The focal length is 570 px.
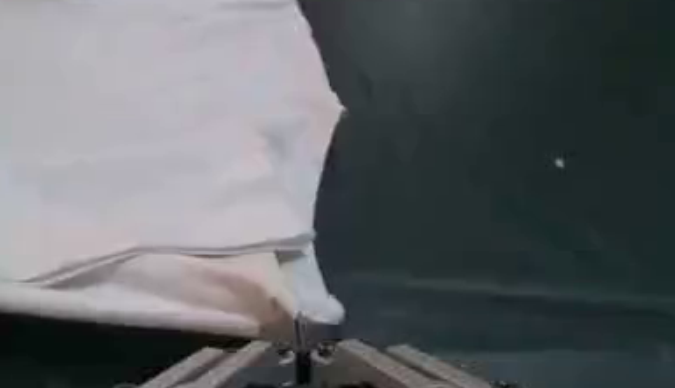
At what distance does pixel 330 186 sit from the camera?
13.08 inches

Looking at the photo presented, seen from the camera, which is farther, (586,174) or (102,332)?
(586,174)

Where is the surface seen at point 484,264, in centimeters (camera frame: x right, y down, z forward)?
(7.4, 3.6, 30.2)

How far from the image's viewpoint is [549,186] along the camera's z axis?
0.353m

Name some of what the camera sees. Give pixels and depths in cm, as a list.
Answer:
- fabric (56, 125): 32.2 cm

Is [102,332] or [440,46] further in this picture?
[440,46]

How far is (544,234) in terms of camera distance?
0.323m

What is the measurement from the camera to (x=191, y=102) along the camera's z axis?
1.179ft

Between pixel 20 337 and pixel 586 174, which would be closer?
pixel 20 337

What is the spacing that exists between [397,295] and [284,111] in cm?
14.6

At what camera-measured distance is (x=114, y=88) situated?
0.361 meters

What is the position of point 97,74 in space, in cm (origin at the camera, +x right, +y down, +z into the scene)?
(-16.3, -8.1, 37.1)

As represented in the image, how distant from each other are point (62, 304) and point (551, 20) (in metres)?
0.458

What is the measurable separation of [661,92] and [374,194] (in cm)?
25.4

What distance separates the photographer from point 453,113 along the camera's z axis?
39.9 centimetres

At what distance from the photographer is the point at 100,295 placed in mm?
233

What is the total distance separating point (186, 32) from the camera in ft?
1.411

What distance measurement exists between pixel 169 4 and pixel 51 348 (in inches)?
12.38
